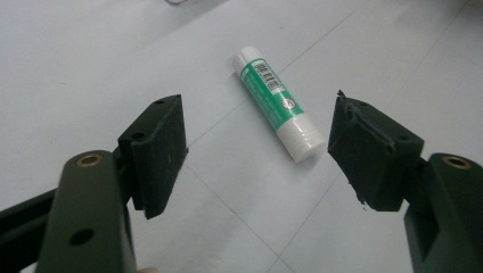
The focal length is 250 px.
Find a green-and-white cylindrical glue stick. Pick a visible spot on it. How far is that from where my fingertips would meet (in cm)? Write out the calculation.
Where the fingertips would meet: at (252, 125), depth ≈ 10.8 cm
Green-and-white cylindrical glue stick: at (299, 134), depth ≈ 16.8 cm
Ahead = object depth - fingertip depth = 16.8 - 10.8 = 6.0 cm
Right of the fingertips ≈ 3.4 cm
Down from the fingertips ≈ 0.3 cm
Straight-line distance = √(ahead² + right² + down²) = √(6.0² + 3.4² + 0.3²) = 6.9 cm
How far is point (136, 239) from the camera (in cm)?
14.3
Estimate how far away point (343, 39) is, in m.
0.258
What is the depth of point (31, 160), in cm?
15.4
